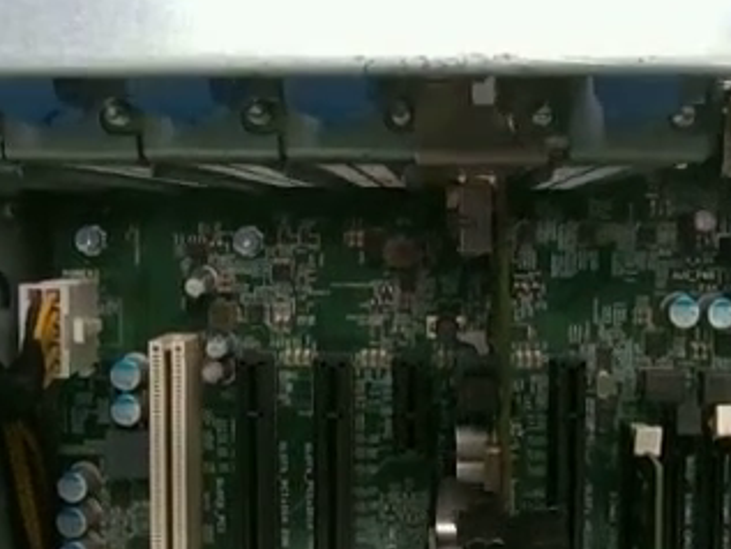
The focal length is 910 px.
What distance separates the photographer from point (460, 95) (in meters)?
0.130

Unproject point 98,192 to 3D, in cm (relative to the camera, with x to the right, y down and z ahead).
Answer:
(-7.0, -2.2, 24.6)

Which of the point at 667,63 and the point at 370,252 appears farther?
the point at 370,252

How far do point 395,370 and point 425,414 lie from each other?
0.046ft

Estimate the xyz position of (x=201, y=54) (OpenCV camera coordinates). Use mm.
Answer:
(-16, -22, 91)

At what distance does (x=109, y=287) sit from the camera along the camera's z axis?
0.811 ft

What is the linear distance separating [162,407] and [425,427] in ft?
0.219

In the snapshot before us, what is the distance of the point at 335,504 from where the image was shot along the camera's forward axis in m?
0.243

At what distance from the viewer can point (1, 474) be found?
0.772 feet

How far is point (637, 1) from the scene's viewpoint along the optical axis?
8.7 centimetres

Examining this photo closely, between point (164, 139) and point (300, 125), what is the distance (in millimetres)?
20

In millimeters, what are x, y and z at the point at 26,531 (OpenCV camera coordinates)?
(-86, 65, 240)

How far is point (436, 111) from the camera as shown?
0.428 ft

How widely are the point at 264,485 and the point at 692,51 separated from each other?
0.608ft

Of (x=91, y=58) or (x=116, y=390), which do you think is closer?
(x=91, y=58)

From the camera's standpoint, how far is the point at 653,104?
0.393 feet

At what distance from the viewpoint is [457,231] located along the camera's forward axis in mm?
237

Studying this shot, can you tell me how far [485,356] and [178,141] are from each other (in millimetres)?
126

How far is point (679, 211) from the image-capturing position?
0.761 ft

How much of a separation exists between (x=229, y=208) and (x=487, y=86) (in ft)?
0.416

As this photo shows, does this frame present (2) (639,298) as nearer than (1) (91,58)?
No
